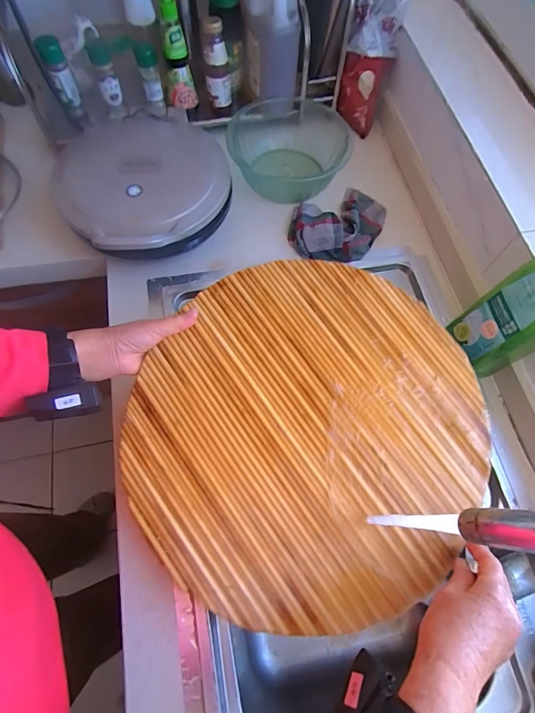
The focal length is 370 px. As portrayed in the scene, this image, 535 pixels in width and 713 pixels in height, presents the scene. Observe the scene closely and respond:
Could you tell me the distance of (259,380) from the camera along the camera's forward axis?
1.468ft

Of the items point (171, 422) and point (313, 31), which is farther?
point (313, 31)

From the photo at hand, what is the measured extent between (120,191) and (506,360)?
0.63m

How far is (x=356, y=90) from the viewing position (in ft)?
2.49

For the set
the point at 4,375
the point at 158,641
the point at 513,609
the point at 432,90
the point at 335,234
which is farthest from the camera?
the point at 432,90

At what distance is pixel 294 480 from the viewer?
41.9cm

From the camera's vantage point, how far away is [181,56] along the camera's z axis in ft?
2.32

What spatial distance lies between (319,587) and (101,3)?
1.07m

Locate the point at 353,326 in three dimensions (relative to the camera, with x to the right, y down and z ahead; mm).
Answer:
(109, -36, 466)

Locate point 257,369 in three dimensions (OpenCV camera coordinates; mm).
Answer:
(-13, 19, 452)

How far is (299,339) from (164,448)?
0.21 m

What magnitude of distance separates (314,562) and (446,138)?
2.525 feet

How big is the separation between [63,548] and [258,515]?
3.090ft

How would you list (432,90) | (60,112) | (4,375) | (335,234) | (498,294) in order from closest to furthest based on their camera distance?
(4,375) < (498,294) < (335,234) < (432,90) < (60,112)

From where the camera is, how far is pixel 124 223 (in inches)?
22.59

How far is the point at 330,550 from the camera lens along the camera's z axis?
397 mm

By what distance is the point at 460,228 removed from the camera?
2.126 ft

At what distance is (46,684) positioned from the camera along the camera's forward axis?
26.1 cm

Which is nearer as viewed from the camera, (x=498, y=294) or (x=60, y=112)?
(x=498, y=294)

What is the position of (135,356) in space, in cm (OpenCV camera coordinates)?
(-16.0, 0.2, 45.2)

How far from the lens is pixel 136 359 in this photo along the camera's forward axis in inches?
17.88

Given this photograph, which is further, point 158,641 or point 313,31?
point 313,31

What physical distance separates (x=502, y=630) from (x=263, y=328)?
0.37 metres
